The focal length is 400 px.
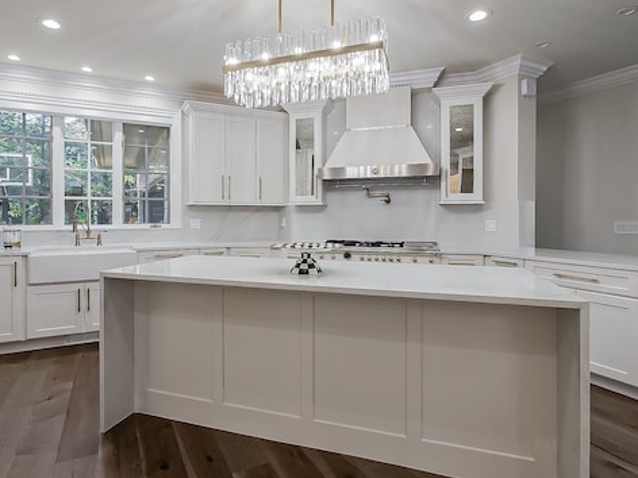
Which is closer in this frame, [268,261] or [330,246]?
[268,261]

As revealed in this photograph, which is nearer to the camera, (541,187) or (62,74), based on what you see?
(62,74)

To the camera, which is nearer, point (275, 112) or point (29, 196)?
point (29, 196)

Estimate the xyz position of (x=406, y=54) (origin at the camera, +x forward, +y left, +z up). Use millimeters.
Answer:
(3522, -751, 1608)

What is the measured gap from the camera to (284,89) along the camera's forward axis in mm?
2340

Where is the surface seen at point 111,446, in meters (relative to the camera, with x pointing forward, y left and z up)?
(2.00, 1.05, -1.04)

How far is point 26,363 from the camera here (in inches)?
122

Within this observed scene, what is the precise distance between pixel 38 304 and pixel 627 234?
5511mm

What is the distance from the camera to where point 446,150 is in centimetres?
399

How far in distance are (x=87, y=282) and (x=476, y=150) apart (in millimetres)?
3788

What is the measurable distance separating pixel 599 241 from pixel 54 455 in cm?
494

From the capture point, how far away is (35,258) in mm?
3273

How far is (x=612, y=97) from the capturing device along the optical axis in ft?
13.7

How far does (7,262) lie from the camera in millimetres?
3215

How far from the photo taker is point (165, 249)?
12.7 ft

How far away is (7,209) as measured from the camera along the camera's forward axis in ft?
12.3

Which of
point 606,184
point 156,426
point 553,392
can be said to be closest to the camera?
point 553,392

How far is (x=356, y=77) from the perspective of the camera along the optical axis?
2231 mm

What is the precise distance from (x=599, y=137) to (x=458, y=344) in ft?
12.1

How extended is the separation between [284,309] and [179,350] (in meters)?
0.69

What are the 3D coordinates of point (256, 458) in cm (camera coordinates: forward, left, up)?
(194, 31, -105)

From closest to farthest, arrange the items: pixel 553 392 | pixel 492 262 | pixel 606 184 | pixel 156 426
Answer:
pixel 553 392
pixel 156 426
pixel 492 262
pixel 606 184

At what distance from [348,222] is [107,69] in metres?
2.85
